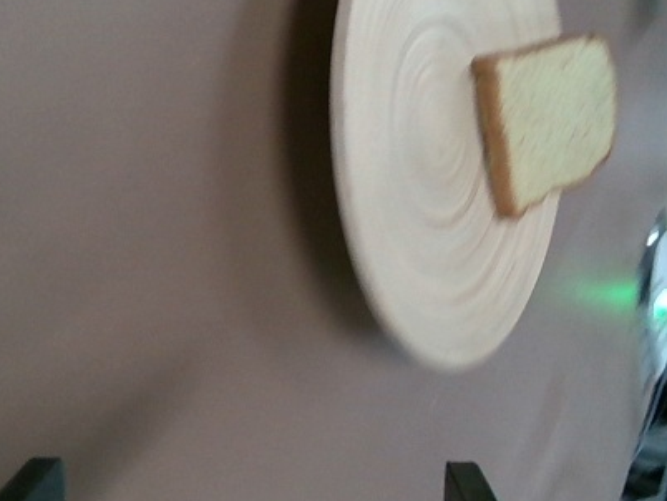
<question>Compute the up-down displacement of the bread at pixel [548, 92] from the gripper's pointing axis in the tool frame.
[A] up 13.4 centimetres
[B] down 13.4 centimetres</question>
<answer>[A] up 13.4 centimetres</answer>
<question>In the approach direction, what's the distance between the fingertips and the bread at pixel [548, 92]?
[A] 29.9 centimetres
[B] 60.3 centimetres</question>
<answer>[A] 29.9 centimetres</answer>
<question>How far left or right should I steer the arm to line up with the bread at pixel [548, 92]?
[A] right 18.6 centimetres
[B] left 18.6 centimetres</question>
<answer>[A] right 18.6 centimetres</answer>
